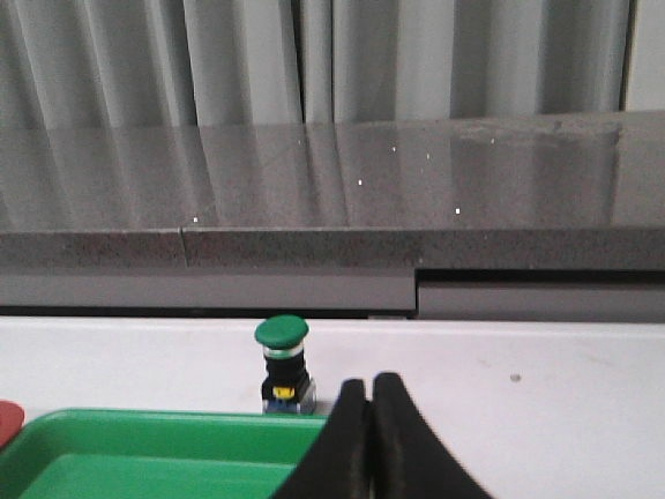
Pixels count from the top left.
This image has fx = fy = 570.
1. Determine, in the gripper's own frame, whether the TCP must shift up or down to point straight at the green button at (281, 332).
down
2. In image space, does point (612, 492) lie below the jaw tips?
yes
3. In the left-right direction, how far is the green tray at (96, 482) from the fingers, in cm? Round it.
18 left
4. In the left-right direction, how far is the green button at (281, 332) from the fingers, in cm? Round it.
6 left
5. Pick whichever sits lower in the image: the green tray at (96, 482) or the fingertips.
the green tray at (96, 482)
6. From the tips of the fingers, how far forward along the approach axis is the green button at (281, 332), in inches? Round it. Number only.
10
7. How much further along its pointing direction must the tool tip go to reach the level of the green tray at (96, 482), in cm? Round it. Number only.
20
